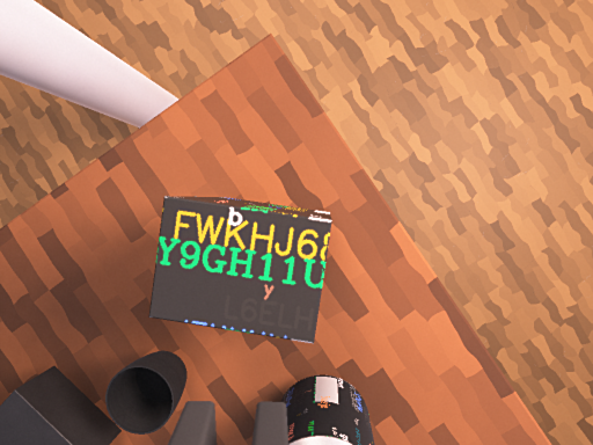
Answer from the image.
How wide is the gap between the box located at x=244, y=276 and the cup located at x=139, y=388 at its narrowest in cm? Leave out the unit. 7.1
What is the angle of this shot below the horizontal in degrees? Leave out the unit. 86
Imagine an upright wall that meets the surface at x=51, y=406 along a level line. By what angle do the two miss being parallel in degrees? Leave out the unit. 0
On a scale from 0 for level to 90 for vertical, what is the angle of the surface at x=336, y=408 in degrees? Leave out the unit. 90
